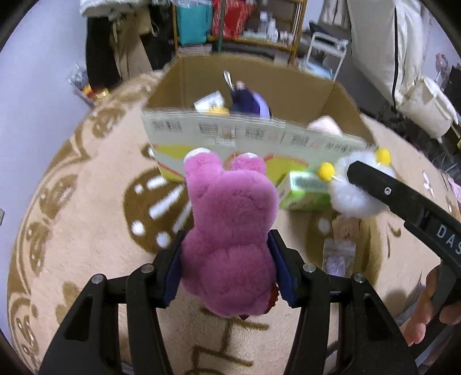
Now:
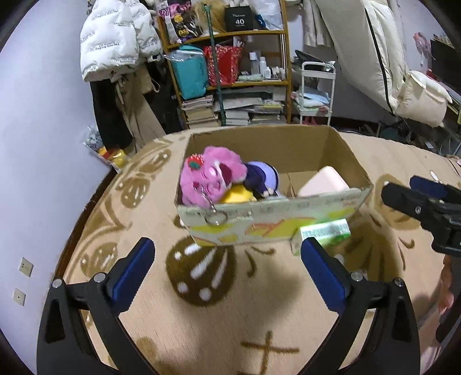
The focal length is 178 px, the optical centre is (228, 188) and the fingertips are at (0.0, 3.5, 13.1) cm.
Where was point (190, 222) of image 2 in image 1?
[157, 139]
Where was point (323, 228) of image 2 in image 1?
[315, 179]
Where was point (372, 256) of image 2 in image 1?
[360, 230]
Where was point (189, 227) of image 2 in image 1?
[155, 147]
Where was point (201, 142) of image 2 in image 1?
[190, 65]
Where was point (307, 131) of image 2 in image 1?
[311, 79]
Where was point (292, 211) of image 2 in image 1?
[284, 146]
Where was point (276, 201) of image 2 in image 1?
[269, 123]
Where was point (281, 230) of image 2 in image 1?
[267, 170]
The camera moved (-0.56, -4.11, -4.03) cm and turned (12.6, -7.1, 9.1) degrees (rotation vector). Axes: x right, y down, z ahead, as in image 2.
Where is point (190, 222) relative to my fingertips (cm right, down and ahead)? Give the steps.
In image 1: (157, 139)
Lens distortion: too large to triangulate
Depth ≈ 20.6 cm
Right of the camera ≈ -4.5 cm
Down from the camera ≈ 4.1 cm
From the fingertips = (right, down, depth) - fingertips = (-4.5, 4.1, 20.6) - (0.0, 3.5, 13.1) = (-4.5, 0.6, 7.5) cm
Would closing now pinch that exact spot? no
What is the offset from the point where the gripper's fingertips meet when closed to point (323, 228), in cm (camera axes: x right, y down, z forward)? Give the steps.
In image 1: (315, 179)
Lens distortion: too large to triangulate
Depth ≈ 20.4 cm
Right of the camera ≈ 12.4 cm
Down from the camera ≈ 5.2 cm
From the fingertips = (right, down, depth) - fingertips = (12.4, 5.2, 20.4) - (0.0, 3.5, 13.1) = (12.4, 1.7, 7.3) cm
Would closing now pinch that exact spot? no
